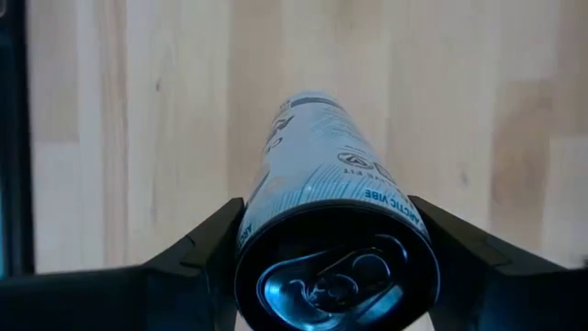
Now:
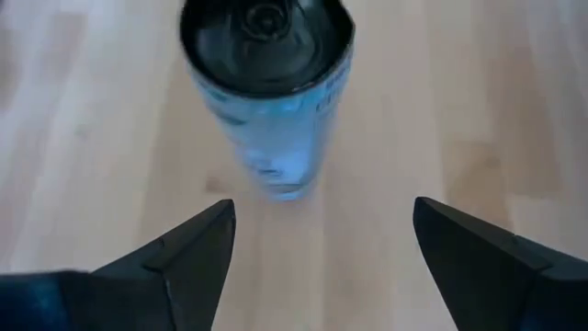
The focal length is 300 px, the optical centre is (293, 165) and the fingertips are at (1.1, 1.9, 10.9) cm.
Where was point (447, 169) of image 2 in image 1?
[499, 110]
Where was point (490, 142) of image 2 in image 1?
[549, 81]
